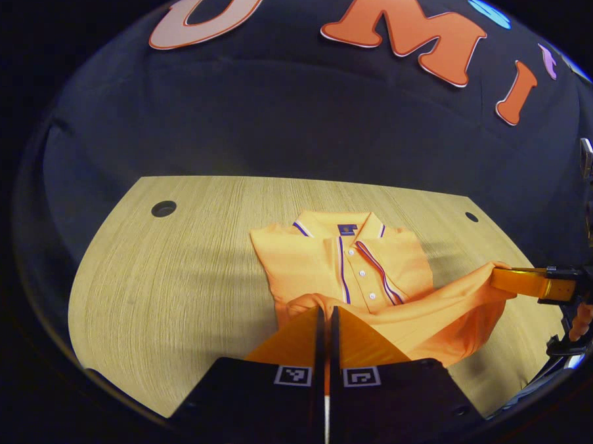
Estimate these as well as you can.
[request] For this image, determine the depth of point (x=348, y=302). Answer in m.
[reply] 0.264m
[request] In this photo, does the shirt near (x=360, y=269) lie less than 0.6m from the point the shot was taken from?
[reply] yes
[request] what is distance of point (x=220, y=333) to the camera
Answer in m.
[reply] 0.217m
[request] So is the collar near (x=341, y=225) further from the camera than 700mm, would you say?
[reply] no
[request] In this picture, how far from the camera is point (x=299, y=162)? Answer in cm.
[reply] 49.6cm
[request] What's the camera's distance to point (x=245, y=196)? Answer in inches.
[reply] 17.8in
